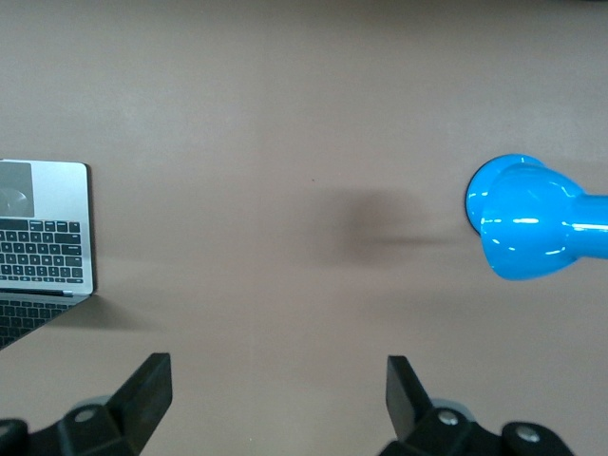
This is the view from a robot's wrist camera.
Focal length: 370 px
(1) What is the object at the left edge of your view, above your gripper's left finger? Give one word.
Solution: Laptop
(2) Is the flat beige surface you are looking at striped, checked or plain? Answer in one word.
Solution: Plain
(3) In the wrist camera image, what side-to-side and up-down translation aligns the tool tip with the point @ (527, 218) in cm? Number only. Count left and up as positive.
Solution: [-21.4, +4.9]
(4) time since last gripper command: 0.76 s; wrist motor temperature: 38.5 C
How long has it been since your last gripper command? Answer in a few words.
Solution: 0.76 s
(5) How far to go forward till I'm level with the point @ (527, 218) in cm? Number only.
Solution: 17.3
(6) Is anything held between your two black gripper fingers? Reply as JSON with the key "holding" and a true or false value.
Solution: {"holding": false}
